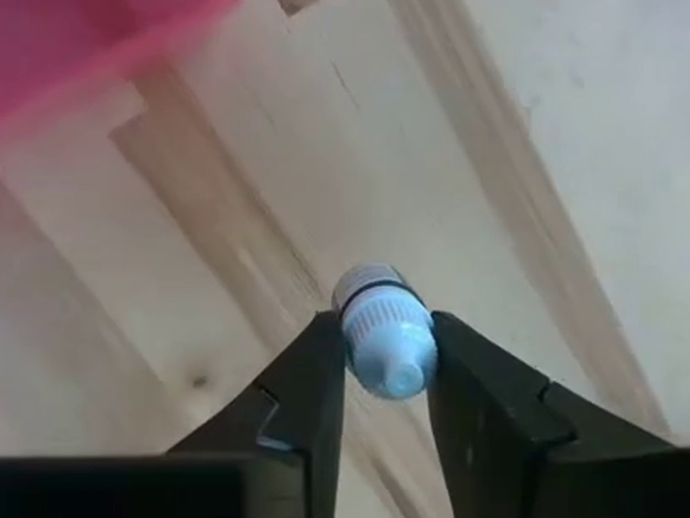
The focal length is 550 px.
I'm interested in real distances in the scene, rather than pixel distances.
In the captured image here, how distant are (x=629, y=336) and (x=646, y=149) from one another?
0.205 feet

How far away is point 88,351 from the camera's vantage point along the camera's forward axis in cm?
16.1

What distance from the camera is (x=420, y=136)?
6.31 inches

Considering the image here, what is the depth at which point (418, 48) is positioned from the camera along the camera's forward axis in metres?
0.154

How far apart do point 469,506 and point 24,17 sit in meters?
0.150

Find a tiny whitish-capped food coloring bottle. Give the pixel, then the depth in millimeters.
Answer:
(388, 351), 92 millimeters

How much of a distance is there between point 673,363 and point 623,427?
0.504 feet

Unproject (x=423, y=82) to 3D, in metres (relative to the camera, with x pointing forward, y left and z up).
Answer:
(0.156, -0.022, 0.050)

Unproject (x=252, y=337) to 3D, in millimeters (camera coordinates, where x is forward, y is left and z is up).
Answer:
(167, 28, -24)

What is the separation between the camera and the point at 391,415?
18.0 cm

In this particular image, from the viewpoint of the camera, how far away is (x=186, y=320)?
16.3cm

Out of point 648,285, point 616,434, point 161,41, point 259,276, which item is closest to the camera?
point 616,434

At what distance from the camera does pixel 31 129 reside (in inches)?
5.65

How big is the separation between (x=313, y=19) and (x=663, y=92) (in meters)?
0.108

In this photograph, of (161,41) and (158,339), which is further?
(158,339)

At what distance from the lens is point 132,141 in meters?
0.148

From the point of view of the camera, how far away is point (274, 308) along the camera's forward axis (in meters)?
0.166

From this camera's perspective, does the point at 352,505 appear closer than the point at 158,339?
No
